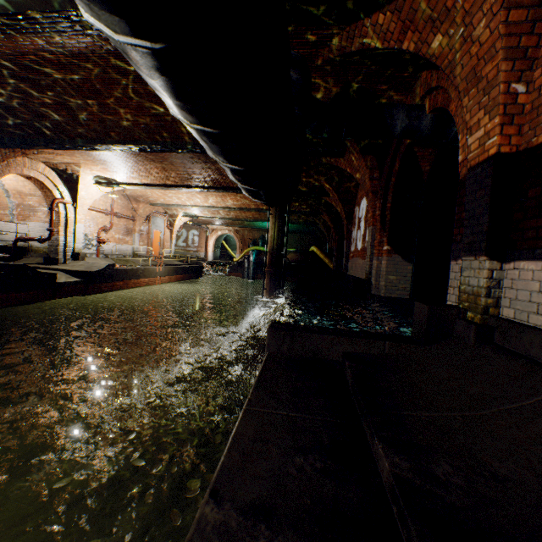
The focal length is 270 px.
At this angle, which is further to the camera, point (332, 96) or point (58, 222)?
point (58, 222)

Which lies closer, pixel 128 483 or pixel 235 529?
pixel 235 529

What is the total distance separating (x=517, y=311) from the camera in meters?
2.47

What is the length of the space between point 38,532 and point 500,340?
966cm

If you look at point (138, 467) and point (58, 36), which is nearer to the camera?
point (58, 36)

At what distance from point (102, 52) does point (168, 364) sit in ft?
46.3

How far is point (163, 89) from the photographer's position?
100cm

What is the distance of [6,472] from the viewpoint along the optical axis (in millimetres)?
7332

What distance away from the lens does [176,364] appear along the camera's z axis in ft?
51.0

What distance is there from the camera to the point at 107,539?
19.7 feet

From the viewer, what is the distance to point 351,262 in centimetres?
1165

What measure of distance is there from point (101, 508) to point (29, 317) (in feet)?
23.8

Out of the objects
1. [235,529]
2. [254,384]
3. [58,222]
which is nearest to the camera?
[235,529]

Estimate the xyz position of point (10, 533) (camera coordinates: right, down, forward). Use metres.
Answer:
(-5.77, 5.80, 6.00)

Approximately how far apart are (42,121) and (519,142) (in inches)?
431

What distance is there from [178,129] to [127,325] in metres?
12.4

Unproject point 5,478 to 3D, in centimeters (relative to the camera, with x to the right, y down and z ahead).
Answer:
(-703, 548, 717)

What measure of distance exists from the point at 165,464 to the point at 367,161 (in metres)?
10.4

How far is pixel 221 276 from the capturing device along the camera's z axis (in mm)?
31766

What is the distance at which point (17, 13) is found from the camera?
4055 millimetres

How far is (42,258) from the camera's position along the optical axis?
14344 mm

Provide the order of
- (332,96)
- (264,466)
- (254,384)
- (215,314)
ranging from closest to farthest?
(264,466) → (254,384) → (332,96) → (215,314)

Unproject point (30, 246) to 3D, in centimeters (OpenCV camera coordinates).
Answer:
(-1308, -136, 1471)
